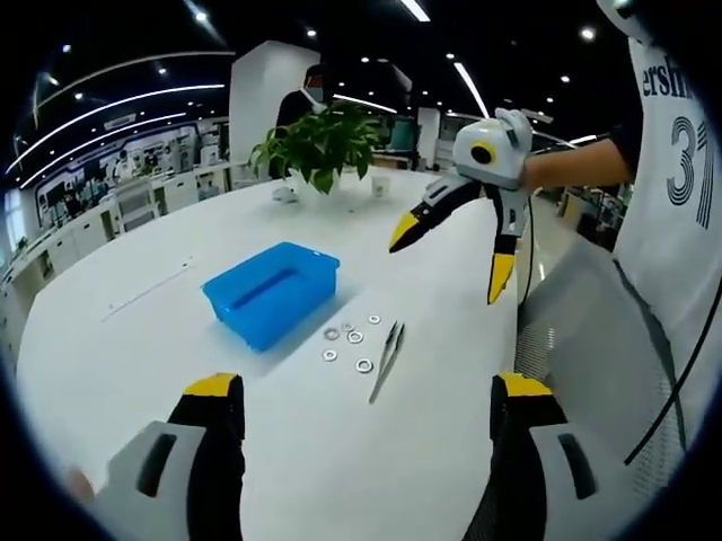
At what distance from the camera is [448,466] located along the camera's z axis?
0.472 feet

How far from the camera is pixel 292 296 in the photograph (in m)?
0.27

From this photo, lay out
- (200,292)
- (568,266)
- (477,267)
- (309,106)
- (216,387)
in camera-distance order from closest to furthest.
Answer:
(216,387), (568,266), (200,292), (477,267), (309,106)

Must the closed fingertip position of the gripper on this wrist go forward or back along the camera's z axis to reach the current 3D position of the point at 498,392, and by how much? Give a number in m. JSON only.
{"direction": "back", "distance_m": 0.028}

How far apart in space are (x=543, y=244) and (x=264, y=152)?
334.4 centimetres

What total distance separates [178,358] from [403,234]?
31.7cm

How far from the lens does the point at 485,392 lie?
209 mm

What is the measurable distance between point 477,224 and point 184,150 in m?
3.41

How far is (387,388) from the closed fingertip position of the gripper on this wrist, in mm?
123

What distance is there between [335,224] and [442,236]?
0.28 m

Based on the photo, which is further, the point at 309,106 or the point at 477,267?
the point at 309,106

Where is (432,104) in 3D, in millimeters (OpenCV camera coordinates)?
(1661, -4100, 4566)

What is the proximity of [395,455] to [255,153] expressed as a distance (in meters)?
0.79

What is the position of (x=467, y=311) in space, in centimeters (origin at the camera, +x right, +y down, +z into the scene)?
(15.4, 5.9, 32.8)

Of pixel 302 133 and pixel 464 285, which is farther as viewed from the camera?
pixel 302 133

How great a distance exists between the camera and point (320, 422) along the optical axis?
18.4cm

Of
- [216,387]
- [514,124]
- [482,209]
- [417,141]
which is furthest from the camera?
[417,141]

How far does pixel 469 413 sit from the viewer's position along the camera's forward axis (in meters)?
0.19

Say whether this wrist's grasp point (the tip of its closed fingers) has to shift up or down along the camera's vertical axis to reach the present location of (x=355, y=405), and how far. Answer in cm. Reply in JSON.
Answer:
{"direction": "down", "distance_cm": 6.9}

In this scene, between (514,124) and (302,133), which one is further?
(302,133)

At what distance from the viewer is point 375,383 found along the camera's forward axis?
226 millimetres

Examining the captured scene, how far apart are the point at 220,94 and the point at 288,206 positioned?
4814 mm

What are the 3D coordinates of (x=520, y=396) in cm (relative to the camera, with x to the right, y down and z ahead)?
(6.6, 5.2, 7.4)

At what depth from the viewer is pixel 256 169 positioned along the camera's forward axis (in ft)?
1.97

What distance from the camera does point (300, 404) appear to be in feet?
0.65

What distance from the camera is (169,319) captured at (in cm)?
26.8

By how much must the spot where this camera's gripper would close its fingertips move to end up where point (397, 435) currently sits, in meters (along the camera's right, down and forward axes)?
(0.026, 0.088, 0.059)
